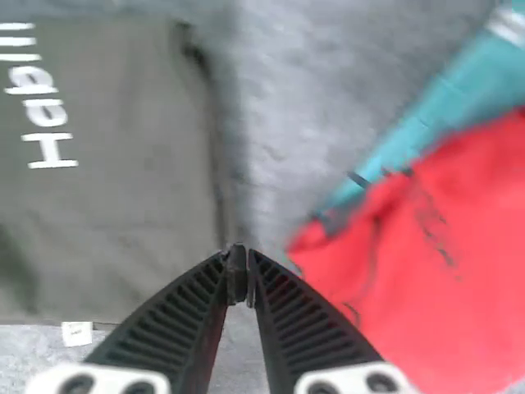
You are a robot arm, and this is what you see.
Check which of the teal garment @ [459, 91] and the small white label @ [78, 333] is farther from the camera.
the small white label
